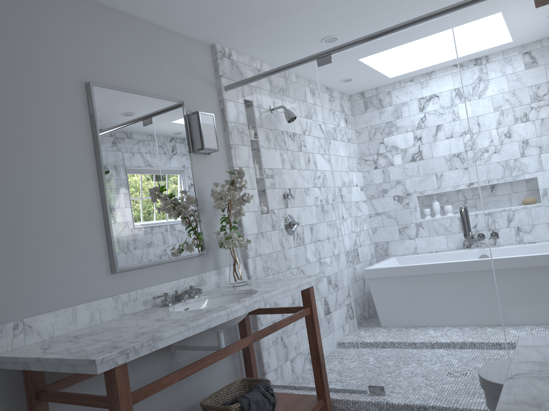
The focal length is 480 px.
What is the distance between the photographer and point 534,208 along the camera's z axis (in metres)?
5.99

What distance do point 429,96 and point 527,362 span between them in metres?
6.55

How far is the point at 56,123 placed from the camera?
224cm

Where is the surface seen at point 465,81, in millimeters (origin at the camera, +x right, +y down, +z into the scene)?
(2831, -1838, 7042)

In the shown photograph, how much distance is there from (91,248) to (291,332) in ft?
12.5

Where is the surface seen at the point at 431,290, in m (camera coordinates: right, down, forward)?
(1.82, 0.99, 5.53)

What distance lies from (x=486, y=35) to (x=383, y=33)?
5162 millimetres

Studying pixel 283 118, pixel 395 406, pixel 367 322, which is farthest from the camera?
pixel 283 118

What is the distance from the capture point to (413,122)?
718cm

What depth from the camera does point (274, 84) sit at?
7449mm

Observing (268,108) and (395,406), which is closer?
(395,406)

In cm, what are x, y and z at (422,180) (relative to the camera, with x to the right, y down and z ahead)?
(211, -36, 675)

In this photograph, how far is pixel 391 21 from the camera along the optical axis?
3446 mm

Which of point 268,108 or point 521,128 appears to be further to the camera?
point 268,108

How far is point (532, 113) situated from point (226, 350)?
19.8 feet

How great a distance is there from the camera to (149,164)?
267cm

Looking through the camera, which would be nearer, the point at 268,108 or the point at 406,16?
the point at 406,16

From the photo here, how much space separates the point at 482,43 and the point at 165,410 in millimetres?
6720

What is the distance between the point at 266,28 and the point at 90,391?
244cm

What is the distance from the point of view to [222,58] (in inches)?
134

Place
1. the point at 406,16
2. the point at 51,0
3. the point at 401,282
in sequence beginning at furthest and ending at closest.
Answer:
the point at 401,282 > the point at 406,16 > the point at 51,0

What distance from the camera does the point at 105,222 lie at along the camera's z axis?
2390mm

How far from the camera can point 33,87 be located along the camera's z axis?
2.17 metres
